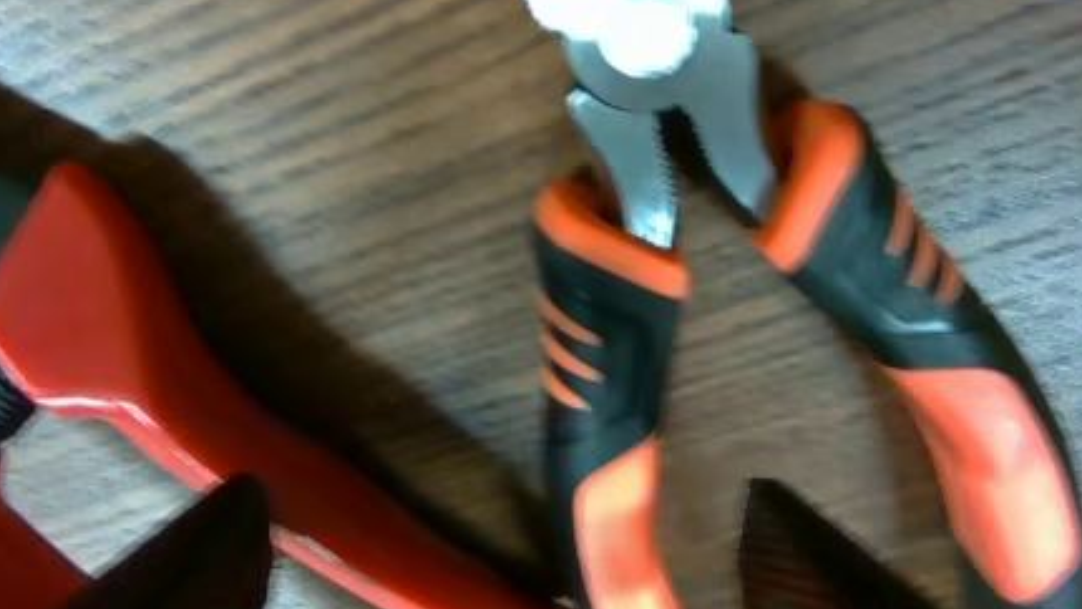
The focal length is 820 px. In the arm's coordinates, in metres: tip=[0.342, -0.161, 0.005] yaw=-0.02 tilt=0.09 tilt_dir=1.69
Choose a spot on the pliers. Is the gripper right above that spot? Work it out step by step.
Pliers: at (602, 368)
Spot straight below the gripper: (504, 421)
Offset right in the picture ≈ 0.011 m
Offset up in the picture ≈ 0.018 m
Picture right, in the arm's axes = (cos(yaw), sin(yaw)) = (cos(-0.02), sin(-0.02)) = (1.000, -0.020)
Picture up, in the arm's axes = (-sin(yaw), cos(yaw)) = (0.020, 1.000)
Move = offset right × picture right + offset up × picture up = 0.011 × (1.000, -0.020) + 0.018 × (0.020, 1.000) = (0.011, 0.018) m
New position = tip + move = (0.342, -0.161) + (0.011, 0.018) = (0.353, -0.143) m
Length of the move = √(0.011² + 0.018²) = 0.021 m
Lined up (within 0.02 m)? 0.021 ≥ 0.02, so no
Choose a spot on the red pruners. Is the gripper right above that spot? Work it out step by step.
Red pruners: at (33, 318)
Spot straight below the gripper: (504, 421)
Offset right in the picture ≈ -0.056 m
Offset up in the picture ≈ 0.020 m
Picture right, in the arm's axes = (cos(yaw), sin(yaw)) = (cos(-0.02), sin(-0.02)) = (1.000, -0.020)
Picture up, in the arm's axes = (-sin(yaw), cos(yaw)) = (0.020, 1.000)
Move = offset right × picture right + offset up × picture up = -0.056 × (1.000, -0.020) + 0.020 × (0.020, 1.000) = (-0.056, 0.021) m
New position = tip + move = (0.342, -0.161) + (-0.056, 0.021) = (0.286, -0.140) m
Length of the move = √((-0.056)² + 0.021²) = 0.060 m
Lined up (within 0.02 m)? 0.060 ≥ 0.02, so no
